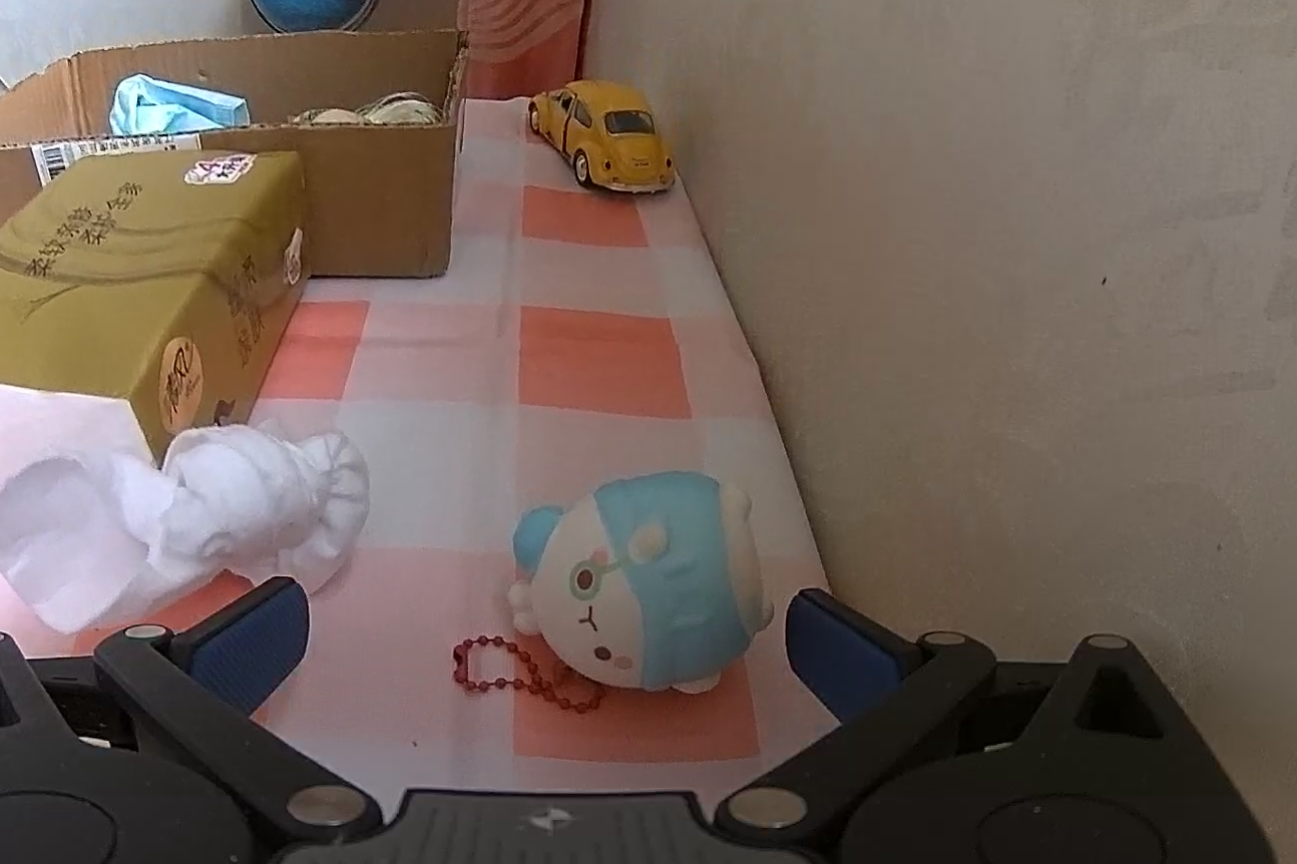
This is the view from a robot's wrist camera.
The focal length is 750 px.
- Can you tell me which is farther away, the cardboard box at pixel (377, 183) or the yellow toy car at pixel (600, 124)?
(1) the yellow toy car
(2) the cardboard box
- (1)
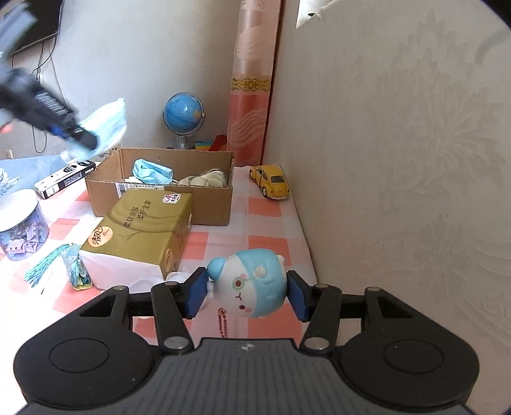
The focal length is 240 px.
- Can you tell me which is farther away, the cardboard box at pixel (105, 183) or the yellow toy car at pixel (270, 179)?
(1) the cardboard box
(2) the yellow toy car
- (2)
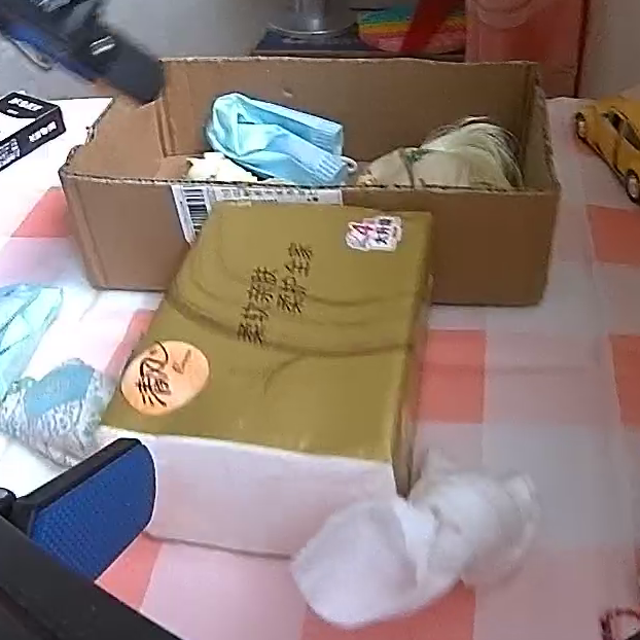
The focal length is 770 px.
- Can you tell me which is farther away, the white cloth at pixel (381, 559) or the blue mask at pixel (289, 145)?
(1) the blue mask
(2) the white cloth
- (1)
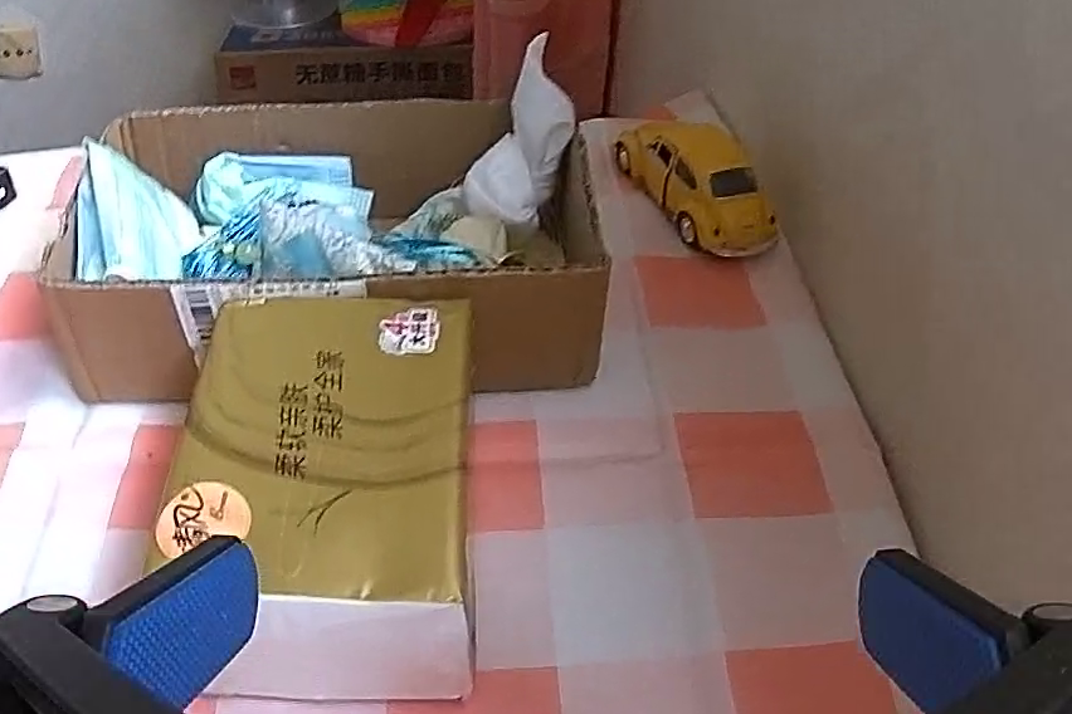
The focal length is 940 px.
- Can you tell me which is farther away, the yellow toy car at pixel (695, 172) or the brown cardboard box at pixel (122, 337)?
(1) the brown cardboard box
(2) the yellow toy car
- (2)
